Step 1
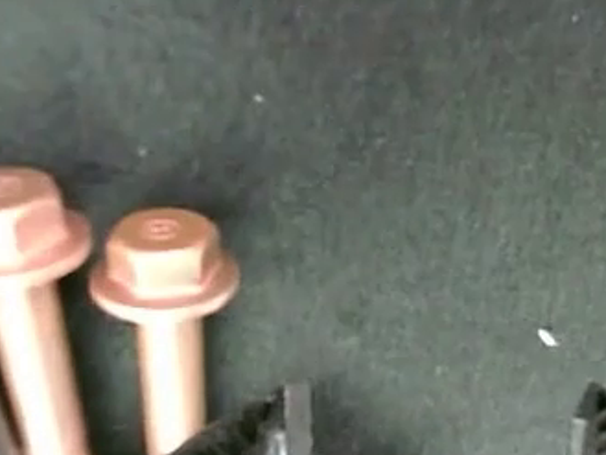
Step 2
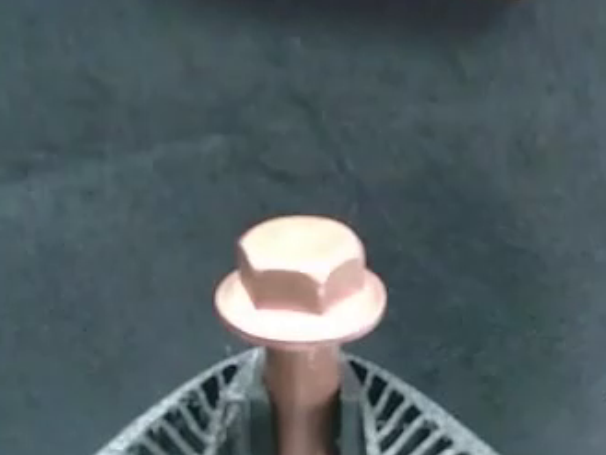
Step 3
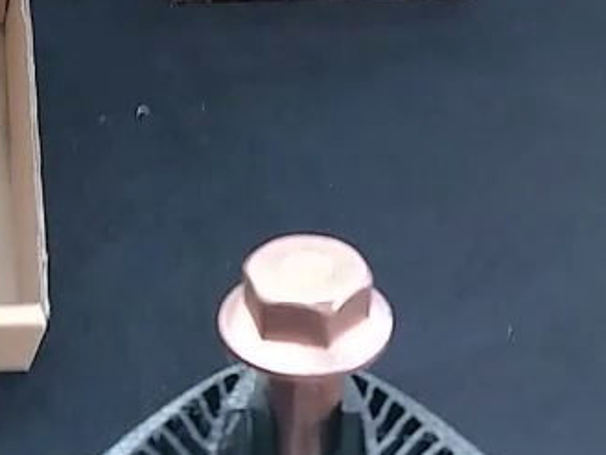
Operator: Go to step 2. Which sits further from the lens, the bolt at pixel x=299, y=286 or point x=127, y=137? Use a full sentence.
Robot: When point x=127, y=137 and the bolt at pixel x=299, y=286 are compared by camera distance, the farther is point x=127, y=137.
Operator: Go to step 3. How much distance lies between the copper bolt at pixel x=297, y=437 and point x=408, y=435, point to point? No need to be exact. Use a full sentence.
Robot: Going straight from the copper bolt at pixel x=297, y=437 to point x=408, y=435 covers 2cm.
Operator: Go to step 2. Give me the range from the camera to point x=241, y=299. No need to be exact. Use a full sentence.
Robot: Relative to the camera, point x=241, y=299 sits at a depth of 11cm.
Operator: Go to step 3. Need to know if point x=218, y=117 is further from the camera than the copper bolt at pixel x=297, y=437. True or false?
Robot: True.
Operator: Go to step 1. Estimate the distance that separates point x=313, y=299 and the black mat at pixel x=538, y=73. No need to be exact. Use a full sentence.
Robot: A straight line from point x=313, y=299 to the black mat at pixel x=538, y=73 would be 6cm long.
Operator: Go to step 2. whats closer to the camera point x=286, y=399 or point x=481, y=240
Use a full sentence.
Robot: Point x=286, y=399 and point x=481, y=240 differ in depth, and the closer of them is point x=286, y=399.
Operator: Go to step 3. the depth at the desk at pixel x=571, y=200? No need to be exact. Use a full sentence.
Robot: The desk at pixel x=571, y=200 is at a depth of 44cm.
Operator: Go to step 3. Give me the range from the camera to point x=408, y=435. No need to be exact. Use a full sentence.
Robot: The distance between the camera and point x=408, y=435 comes out to 11cm.
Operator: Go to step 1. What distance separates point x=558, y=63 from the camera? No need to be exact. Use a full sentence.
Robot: The picture puts point x=558, y=63 at a depth of 15cm.
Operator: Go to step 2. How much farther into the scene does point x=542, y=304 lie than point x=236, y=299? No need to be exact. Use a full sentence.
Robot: The depth gap between point x=236, y=299 and the farther point x=542, y=304 is 20cm.
